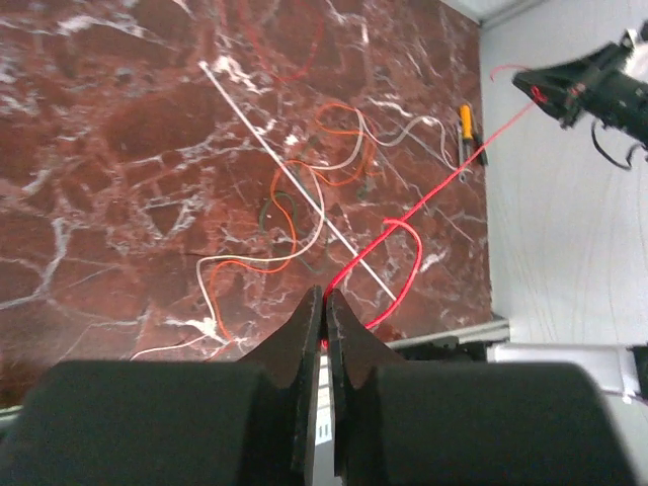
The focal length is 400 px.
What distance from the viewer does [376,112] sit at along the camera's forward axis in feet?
2.297

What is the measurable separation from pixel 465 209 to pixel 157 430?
2.879 feet

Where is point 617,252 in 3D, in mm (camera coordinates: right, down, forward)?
(563, 16, 756)

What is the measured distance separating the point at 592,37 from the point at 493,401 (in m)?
1.024

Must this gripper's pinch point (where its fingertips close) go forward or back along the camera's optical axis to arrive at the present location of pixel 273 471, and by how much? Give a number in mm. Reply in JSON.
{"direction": "back", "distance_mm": 104}

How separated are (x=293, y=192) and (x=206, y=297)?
196mm

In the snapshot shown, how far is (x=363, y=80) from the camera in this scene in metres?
0.687

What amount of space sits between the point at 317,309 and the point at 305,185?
0.496m

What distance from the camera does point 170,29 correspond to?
0.489 metres

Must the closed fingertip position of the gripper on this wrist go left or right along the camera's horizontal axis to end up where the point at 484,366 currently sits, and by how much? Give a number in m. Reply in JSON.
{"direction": "right", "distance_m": 0.020}

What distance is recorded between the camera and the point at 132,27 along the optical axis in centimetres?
46.2

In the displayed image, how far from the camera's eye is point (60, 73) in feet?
1.366

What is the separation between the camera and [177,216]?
48.4 centimetres

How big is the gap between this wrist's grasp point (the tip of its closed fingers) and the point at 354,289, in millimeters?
506

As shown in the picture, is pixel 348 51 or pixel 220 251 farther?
pixel 348 51

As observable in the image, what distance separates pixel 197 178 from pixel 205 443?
0.505 metres

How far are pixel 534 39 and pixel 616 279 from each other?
0.554m

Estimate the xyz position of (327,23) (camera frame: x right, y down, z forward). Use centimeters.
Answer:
(0.4, -36.0, 64.2)

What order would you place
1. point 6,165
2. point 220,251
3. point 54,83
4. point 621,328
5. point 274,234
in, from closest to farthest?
point 6,165, point 54,83, point 220,251, point 274,234, point 621,328

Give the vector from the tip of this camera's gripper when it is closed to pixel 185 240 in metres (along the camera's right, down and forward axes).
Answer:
(-0.166, -0.023, 0.339)

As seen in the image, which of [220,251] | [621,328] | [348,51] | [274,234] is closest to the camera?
[220,251]

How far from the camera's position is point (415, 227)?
74.8cm

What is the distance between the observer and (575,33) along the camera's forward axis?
32.30 inches

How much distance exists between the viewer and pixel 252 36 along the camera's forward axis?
55.9 centimetres

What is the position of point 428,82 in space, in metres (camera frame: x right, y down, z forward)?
(0.209, -0.326, 0.794)

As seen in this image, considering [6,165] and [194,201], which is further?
[194,201]

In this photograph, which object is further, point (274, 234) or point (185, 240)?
point (274, 234)
